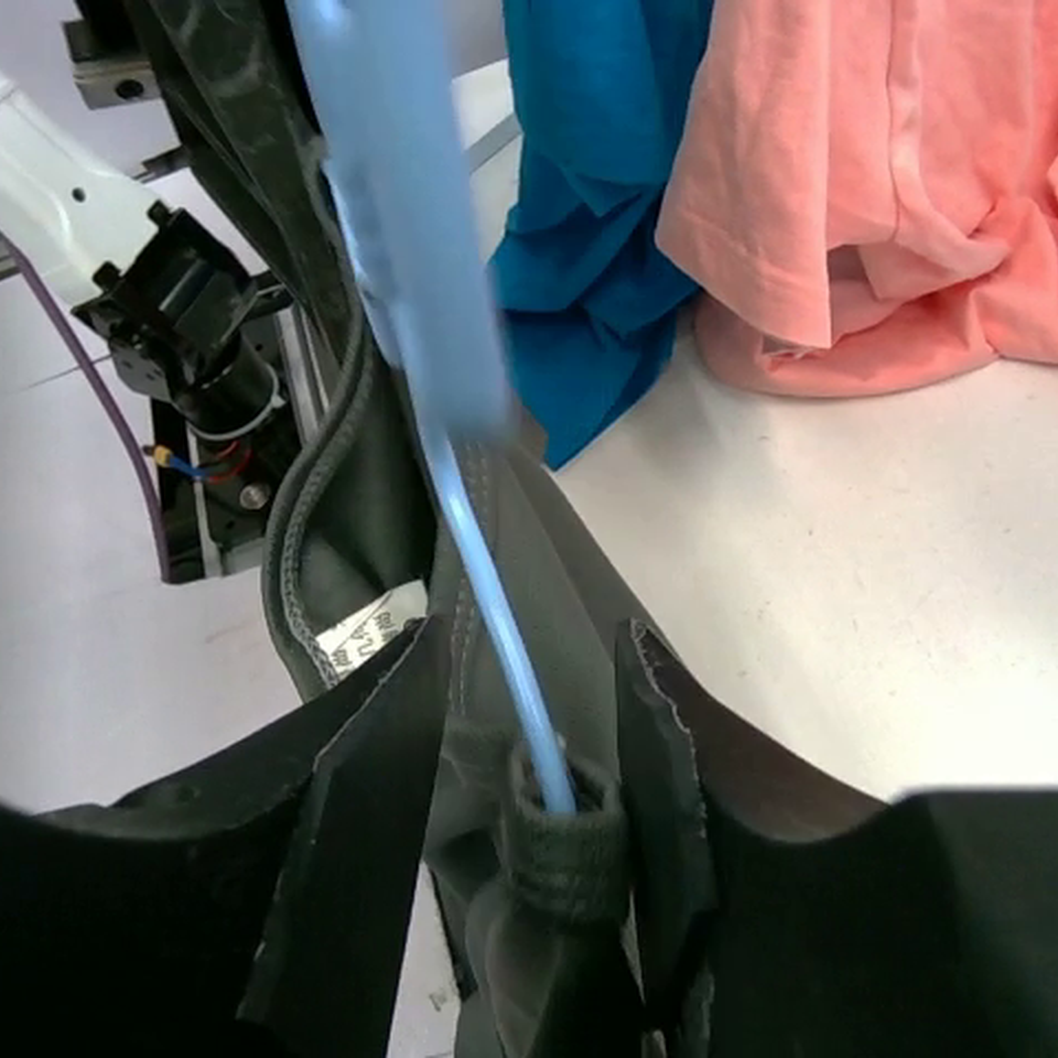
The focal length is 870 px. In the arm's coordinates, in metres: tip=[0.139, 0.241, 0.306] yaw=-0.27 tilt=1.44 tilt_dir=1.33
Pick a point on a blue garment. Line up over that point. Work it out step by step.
Blue garment: at (589, 199)
Where the gripper would land: (660, 909)
Gap right in the image ~ -0.007 m
Gap up in the image ~ 0.289 m
Image right, in the arm's axes = (cos(yaw), sin(yaw)) = (cos(-0.27), sin(-0.27)) = (0.964, -0.267)
Image up, in the arm's axes = (-sin(yaw), cos(yaw)) = (0.267, 0.964)
Move = gap right * image right + gap up * image up = -0.007 * (0.964, -0.267) + 0.289 * (0.267, 0.964) = (0.070, 0.280) m
Target = tip + move = (0.139, 0.241) + (0.070, 0.280) = (0.209, 0.521) m
Length of the move = sqrt(0.070**2 + 0.280**2) = 0.289 m
Already lined up (within 0.02 m)? 0.289 >= 0.02, so no
